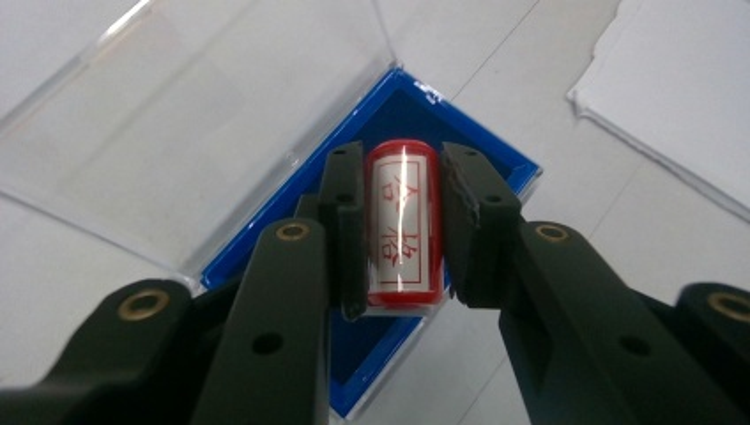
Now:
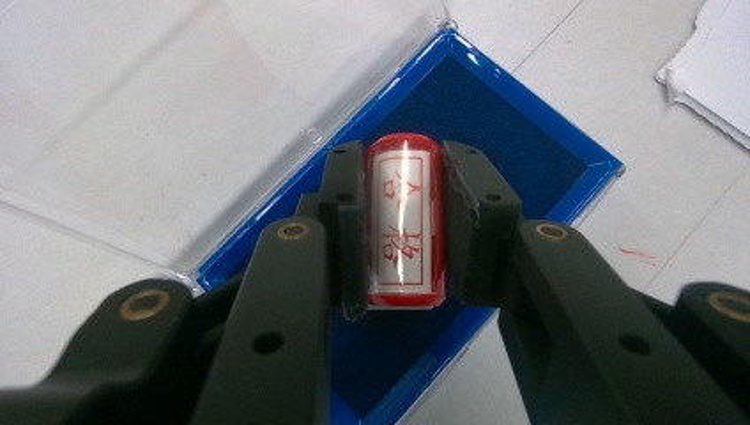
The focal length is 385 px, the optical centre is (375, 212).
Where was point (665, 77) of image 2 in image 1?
[574, 96]
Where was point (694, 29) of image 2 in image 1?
[592, 58]
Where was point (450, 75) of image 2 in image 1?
[400, 104]
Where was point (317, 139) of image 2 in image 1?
[294, 161]
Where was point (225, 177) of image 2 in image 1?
[220, 197]
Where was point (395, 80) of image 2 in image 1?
[355, 111]
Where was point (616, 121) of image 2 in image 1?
[537, 133]
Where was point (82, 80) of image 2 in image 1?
[94, 123]
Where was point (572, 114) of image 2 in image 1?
[502, 129]
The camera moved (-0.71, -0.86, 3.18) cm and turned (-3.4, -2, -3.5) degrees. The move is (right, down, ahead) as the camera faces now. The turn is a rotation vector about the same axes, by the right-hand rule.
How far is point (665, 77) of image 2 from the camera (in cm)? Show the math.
In image 1: (574, 96)
Lens distortion: small
Corrected for the turn = (574, 96) rotated by (3.4, 2, 3.5) degrees = (603, 81)
Disparity in x = 603 - 665 = -62 px
Pixels from centre = 603 - 375 = 228 px
Depth = (focal length * move right - pixels from centre * move ahead) / disparity = (385 * (-0.71) - 228 * 3.18) / (-62) = (-273.35 - 725.04) / (-62) = -998.39 / (-62) = 16.1 cm
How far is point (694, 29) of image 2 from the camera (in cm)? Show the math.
In image 1: (592, 58)
Lens distortion: small
Corrected for the turn = (592, 58) rotated by (3.4, 2, 3.5) degrees = (626, 42)
Disparity in x = 626 - 694 = -68 px
Pixels from centre = 626 - 375 = 251 px
Depth = (focal length * move right - pixels from centre * move ahead) / disparity = (385 * (-0.71) - 251 * 3.18) / (-68) = (-273.35 - 798.18) / (-68) = -1071.53 / (-68) = 15.8 cm
